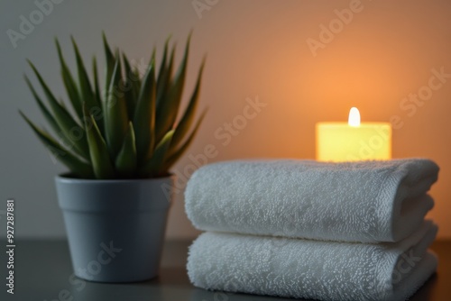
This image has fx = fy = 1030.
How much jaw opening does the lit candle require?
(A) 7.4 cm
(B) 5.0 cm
(A) 7.4 cm
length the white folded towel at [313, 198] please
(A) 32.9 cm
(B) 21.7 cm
(B) 21.7 cm
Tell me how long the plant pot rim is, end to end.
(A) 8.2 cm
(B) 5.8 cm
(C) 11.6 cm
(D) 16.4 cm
(C) 11.6 cm
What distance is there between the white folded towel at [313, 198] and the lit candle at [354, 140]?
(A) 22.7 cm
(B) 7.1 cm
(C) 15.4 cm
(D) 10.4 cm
(C) 15.4 cm
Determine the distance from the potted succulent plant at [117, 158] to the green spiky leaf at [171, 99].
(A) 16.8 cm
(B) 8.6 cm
(B) 8.6 cm
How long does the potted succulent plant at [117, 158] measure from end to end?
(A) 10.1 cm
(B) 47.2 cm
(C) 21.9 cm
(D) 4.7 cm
(C) 21.9 cm
